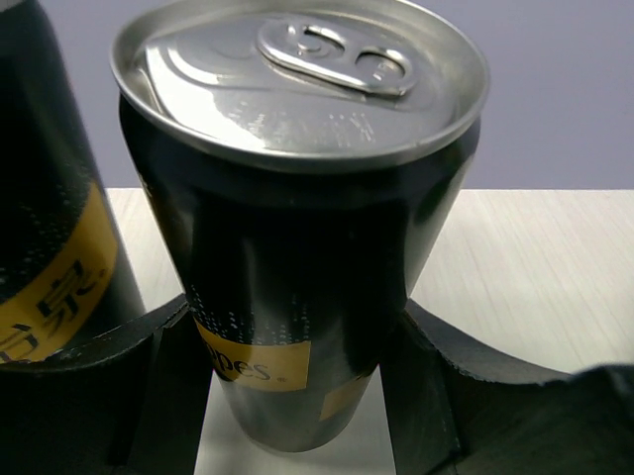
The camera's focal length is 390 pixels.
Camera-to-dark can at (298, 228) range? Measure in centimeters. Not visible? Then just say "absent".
5.8 centimeters.

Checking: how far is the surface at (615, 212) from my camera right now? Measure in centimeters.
26.4 centimeters.

